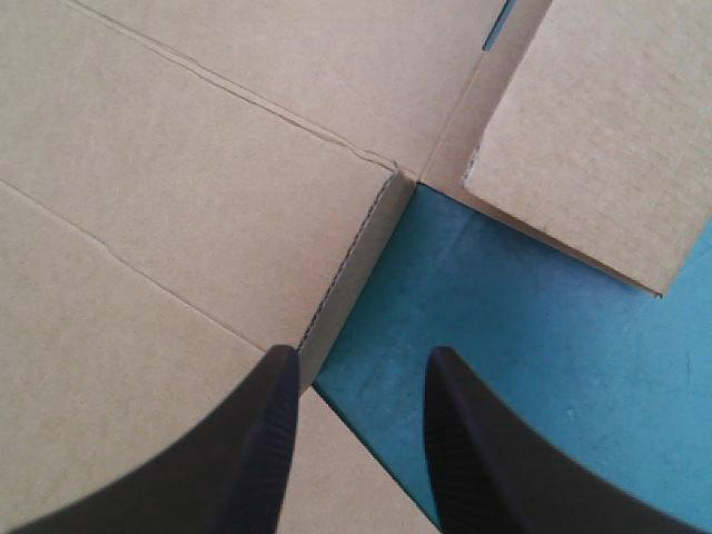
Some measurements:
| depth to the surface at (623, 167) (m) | 0.17 |
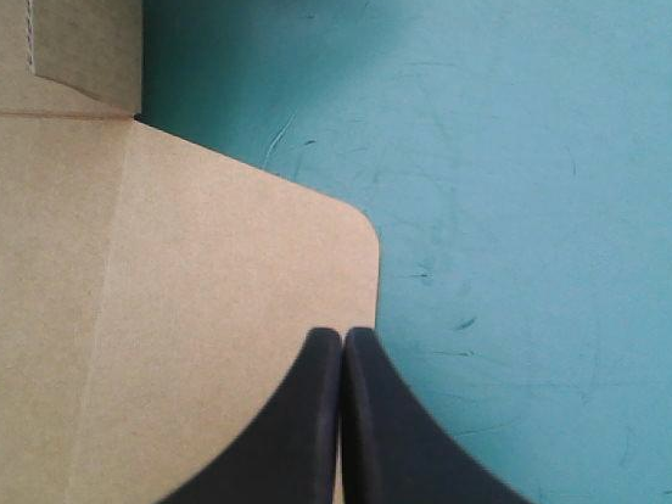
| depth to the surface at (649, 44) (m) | 0.24 |
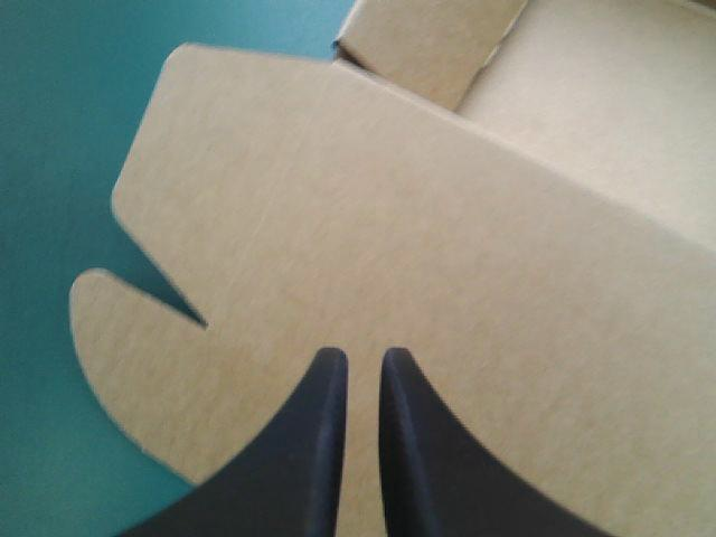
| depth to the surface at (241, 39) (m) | 0.43 |
